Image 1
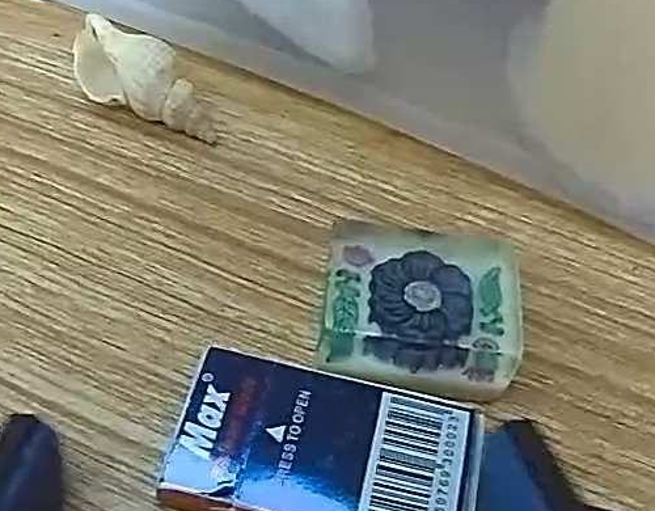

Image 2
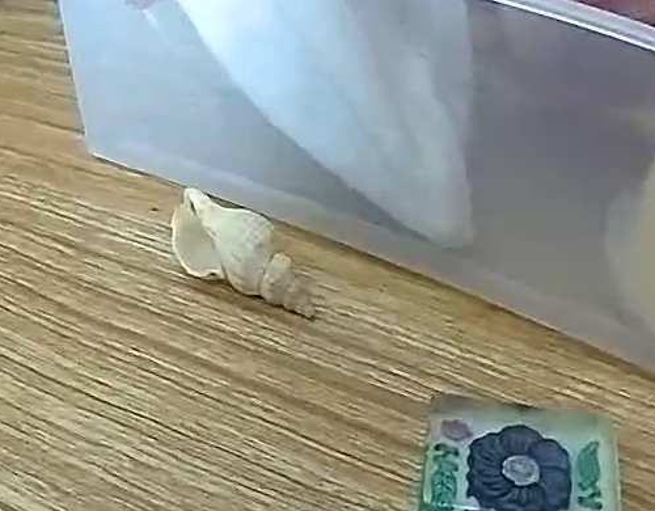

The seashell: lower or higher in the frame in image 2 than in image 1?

lower

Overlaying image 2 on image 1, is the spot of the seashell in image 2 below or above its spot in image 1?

below

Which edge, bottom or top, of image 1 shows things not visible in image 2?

bottom

